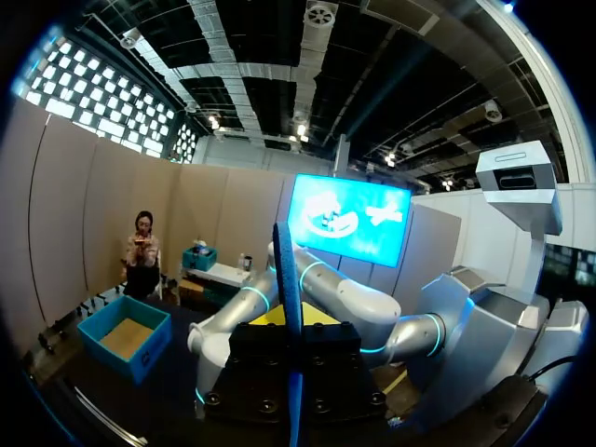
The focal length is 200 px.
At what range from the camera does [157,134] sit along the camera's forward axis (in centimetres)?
476.7

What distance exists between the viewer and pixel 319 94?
4.493 metres

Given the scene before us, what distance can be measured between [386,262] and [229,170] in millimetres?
2091

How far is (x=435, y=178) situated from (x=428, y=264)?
6.514 m

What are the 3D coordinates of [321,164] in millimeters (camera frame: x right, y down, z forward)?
(986, -2487, 7355)

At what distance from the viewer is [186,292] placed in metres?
1.757

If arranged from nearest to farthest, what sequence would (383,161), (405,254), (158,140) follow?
(405,254) → (158,140) → (383,161)

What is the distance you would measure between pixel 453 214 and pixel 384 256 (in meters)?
2.036

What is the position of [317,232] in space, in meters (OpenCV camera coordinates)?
(0.183, 0.037, 1.742)

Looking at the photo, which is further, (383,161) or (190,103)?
(383,161)

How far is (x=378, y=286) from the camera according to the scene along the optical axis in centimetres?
220.2

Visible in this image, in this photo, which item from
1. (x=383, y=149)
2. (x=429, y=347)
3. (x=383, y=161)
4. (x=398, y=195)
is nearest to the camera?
(x=429, y=347)

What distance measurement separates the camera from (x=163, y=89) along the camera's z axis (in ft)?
12.933

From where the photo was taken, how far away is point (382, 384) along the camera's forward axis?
1.381m

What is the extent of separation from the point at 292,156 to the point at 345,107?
3.146 metres

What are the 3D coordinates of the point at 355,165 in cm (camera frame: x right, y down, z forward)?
(234.0, -250.2, 731.6)

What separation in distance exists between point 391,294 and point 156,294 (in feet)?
9.197

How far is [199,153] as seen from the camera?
23.827 ft

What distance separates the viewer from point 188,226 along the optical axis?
8.078 feet

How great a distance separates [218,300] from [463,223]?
11.049 ft

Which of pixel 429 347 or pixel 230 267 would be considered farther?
pixel 230 267

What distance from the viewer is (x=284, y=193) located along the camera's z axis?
2.259 meters

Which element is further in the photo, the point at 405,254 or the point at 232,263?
the point at 232,263
